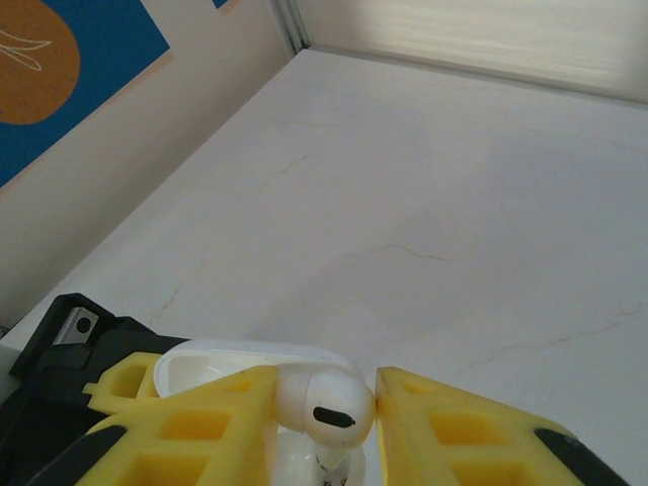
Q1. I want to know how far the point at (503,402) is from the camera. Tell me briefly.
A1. Depth: 33.5 cm.

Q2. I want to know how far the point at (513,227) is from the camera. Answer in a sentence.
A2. That's 42.2 cm.

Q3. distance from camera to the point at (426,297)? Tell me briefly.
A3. 40.7 cm or so.

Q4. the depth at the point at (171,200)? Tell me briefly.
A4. Around 62.0 cm.

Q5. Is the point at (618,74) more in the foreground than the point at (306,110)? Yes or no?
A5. yes

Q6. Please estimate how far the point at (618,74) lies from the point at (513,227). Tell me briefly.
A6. 24.9 cm or so.

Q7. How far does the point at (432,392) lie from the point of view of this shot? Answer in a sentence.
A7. I'd say 7.7 cm.

